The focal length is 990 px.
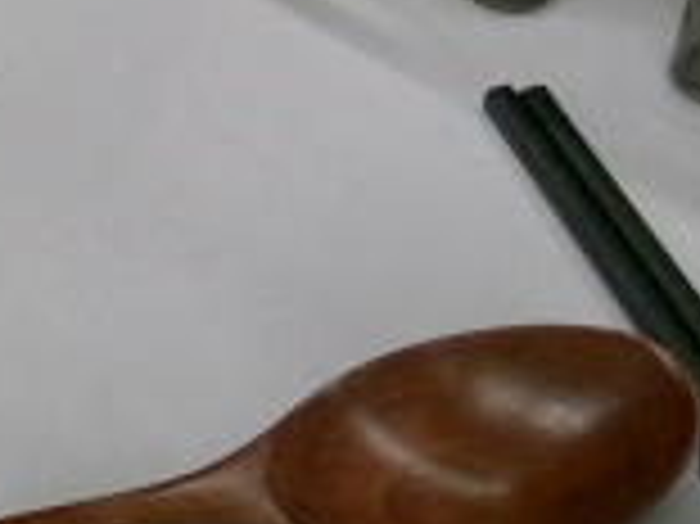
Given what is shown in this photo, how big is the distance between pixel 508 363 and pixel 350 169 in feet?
0.21

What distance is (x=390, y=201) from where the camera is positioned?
207 mm

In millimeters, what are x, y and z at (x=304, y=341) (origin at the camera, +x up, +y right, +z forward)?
(-15, -9, 185)

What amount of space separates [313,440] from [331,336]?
0.101 ft

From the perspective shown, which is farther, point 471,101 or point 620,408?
point 471,101

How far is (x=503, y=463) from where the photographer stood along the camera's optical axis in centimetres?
15.5

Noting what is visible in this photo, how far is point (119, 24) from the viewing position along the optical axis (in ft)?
0.81

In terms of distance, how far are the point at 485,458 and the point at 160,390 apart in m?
0.06

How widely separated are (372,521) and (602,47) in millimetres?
134

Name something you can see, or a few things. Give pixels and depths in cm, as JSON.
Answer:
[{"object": "brown wooden spoon", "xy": [476, 458], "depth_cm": 15.5}]

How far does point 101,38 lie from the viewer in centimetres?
24.3

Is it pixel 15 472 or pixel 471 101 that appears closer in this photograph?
pixel 15 472

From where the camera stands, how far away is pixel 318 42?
0.24 m

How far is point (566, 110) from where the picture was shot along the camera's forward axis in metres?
0.22

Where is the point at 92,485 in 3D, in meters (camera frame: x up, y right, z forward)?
(-0.038, -0.044, 0.166)

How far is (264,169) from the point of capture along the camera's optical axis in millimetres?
213

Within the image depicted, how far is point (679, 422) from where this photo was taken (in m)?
0.16

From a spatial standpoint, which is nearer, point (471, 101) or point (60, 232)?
point (60, 232)
